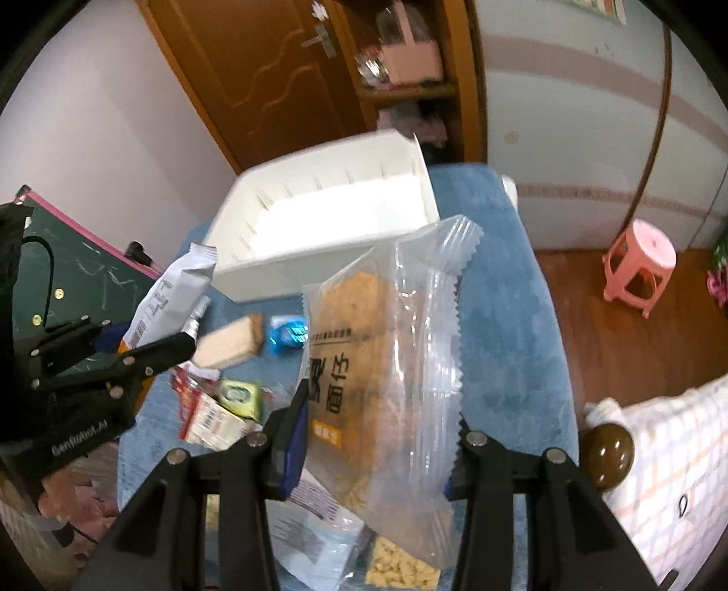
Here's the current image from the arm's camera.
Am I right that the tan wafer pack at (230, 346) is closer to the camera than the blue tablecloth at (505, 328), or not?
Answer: No.
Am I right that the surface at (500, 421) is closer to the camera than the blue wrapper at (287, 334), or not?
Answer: Yes.
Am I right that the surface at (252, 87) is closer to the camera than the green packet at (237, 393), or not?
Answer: No.
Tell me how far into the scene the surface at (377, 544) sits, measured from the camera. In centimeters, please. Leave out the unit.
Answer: 17
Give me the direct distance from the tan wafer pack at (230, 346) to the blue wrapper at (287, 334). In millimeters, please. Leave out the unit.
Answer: 95
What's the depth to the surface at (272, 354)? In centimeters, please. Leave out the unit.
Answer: 33
